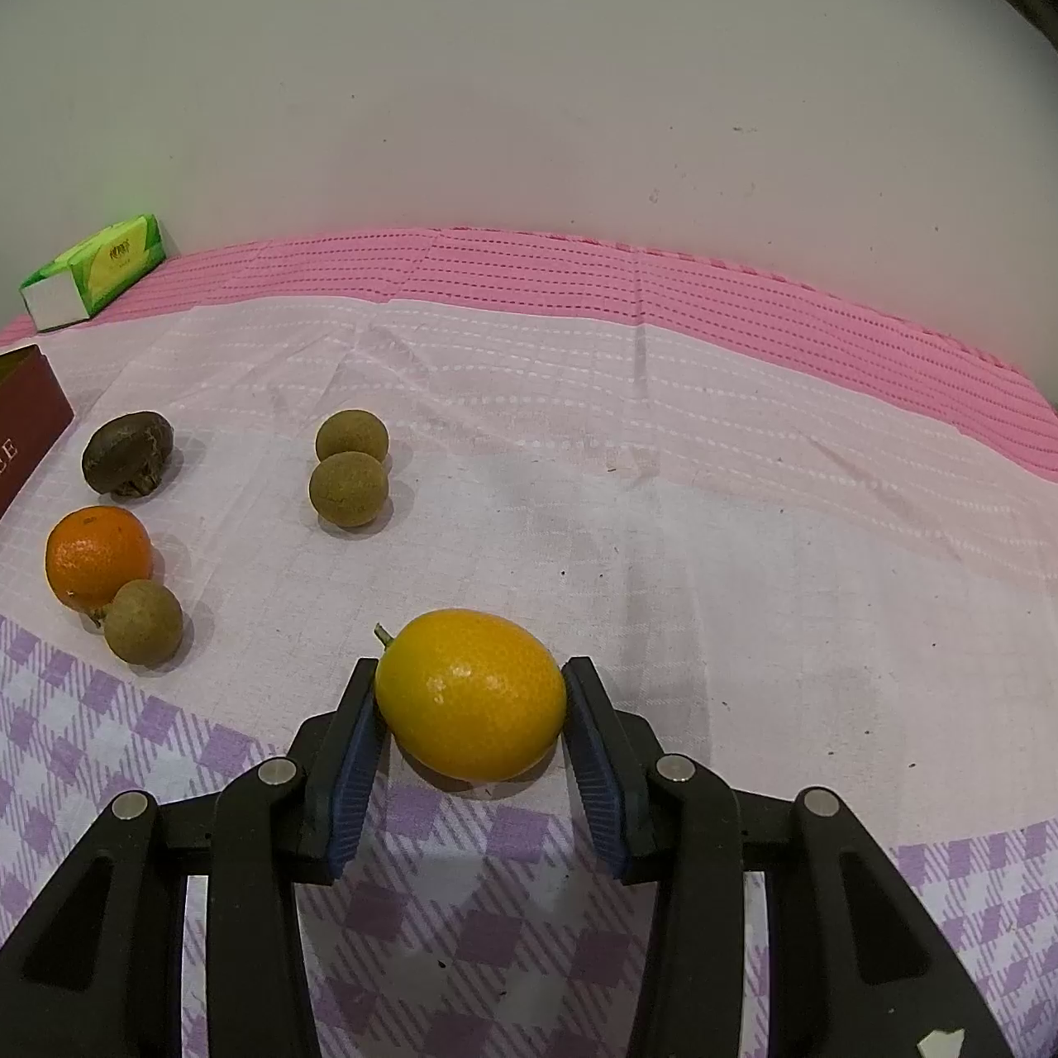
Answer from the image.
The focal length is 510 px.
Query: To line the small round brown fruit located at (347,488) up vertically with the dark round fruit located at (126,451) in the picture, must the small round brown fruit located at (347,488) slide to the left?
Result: yes
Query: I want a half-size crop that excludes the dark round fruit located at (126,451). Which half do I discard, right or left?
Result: left
